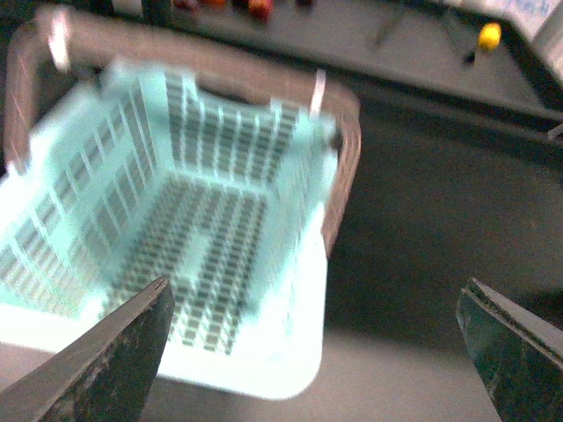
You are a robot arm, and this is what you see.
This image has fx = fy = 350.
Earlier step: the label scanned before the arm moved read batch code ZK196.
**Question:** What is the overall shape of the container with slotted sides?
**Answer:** Rectangular with rounded corners

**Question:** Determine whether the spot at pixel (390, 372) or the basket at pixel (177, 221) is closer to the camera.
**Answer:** The spot at pixel (390, 372)

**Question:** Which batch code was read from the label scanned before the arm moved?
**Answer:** The batch code read from the label was ZK196.

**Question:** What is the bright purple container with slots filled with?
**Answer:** It isn't purple; it's pale whitish-green, and it looks empty.

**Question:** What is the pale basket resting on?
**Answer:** The pale basket is resting on a dark surface.

